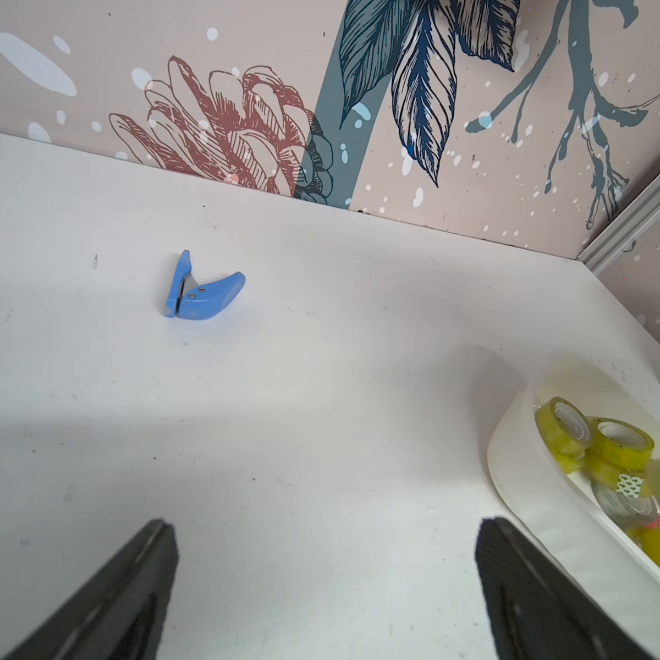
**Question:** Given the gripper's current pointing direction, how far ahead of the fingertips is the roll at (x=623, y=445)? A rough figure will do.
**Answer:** That'd be 0.17 metres.

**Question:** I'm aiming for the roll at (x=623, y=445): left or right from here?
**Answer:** My answer: right.

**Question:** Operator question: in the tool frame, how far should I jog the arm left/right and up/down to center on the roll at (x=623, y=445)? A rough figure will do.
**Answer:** Move 0.25 metres to the right and 0.14 metres down.

